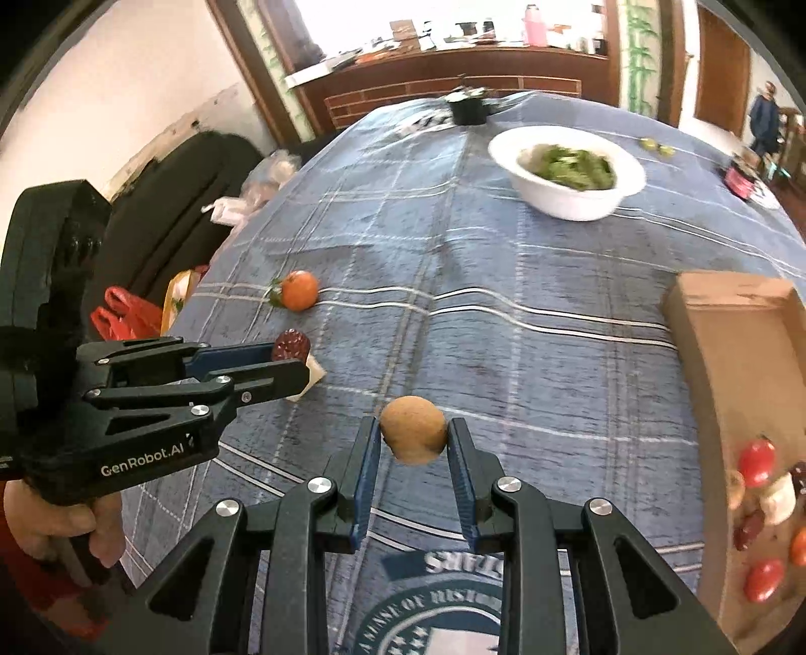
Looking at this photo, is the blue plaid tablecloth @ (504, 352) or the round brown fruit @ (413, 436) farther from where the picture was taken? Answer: blue plaid tablecloth
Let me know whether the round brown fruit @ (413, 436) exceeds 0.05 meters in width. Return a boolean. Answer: False
